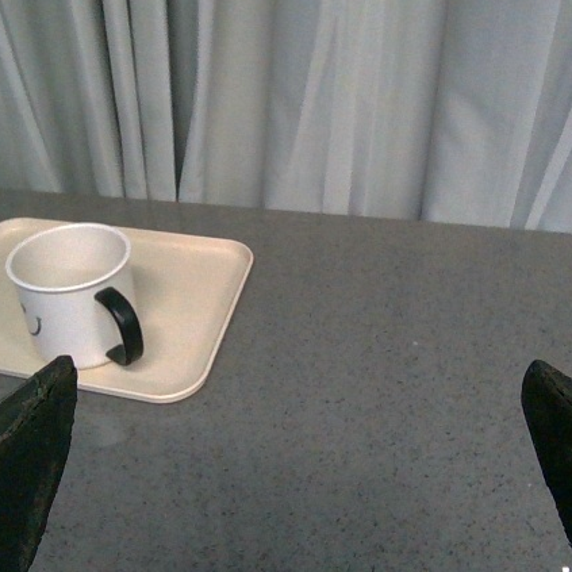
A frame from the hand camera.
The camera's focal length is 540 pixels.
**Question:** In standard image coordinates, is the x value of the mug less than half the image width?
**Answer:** yes

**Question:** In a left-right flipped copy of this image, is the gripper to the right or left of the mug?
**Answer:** left

